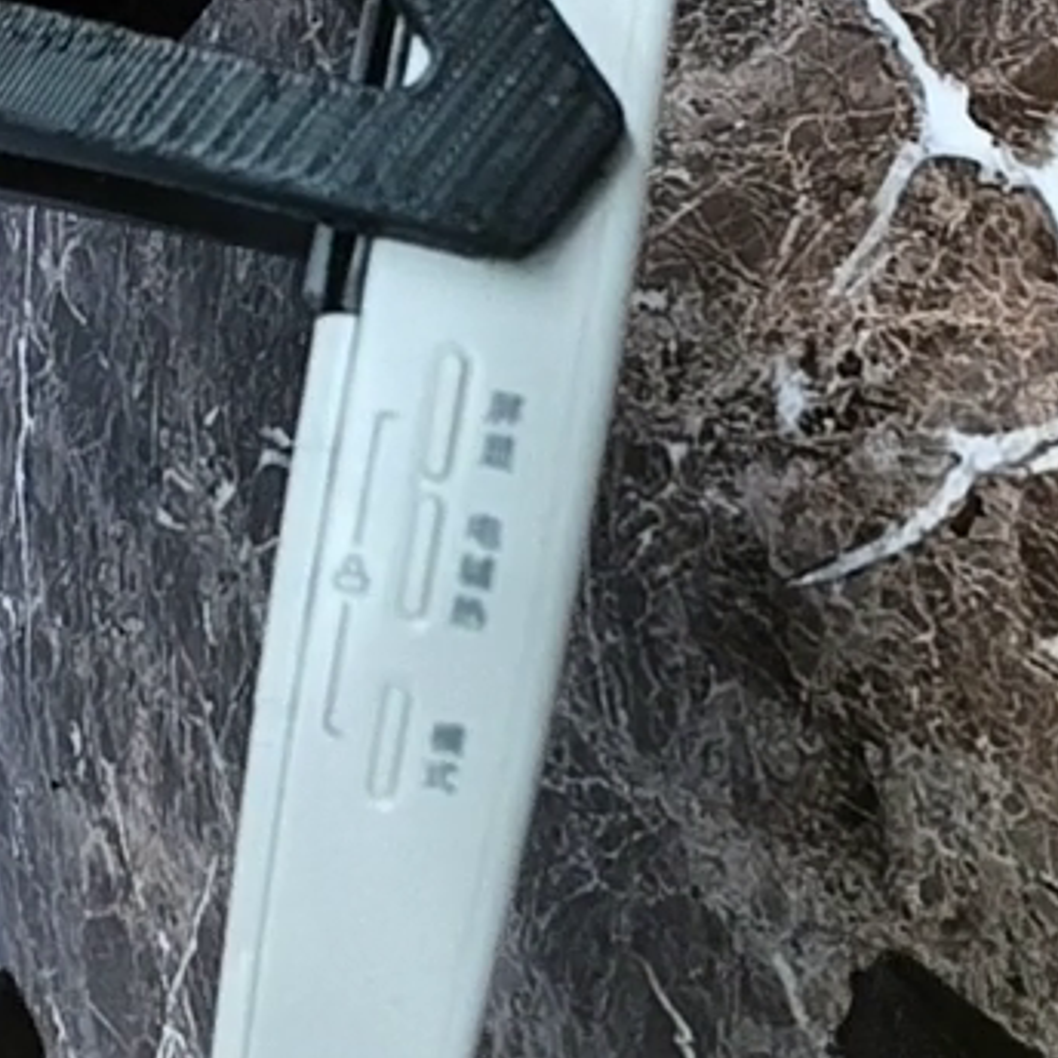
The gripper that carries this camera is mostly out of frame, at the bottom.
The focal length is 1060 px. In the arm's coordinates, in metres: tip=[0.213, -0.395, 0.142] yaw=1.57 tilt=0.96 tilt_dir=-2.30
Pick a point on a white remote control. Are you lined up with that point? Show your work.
White remote control: at (456, 407)
Spot straight below the gripper: (446, 1031)
Error right in the image ≈ 0.016 m
Error up in the image ≈ 0.056 m
Image right, in the arm's axes = (cos(yaw), sin(yaw)) = (cos(1.57), sin(1.57)) = (0.001, 1.000)
Image up, in the arm's axes = (-sin(yaw), cos(yaw)) = (-1.000, 0.001)
Move = error right * image right + error up * image up = 0.016 * (0.001, 1.000) + 0.056 * (-1.000, 0.001) = (-0.056, 0.016) m
Goal = tip + move = (0.213, -0.395) + (-0.056, 0.016) = (0.157, -0.379) m
Distance to move = sqrt((-0.056)^2 + 0.016^2) = 0.058 m
Lined up (within 0.02 m)? 0.058 >= 0.02, so no
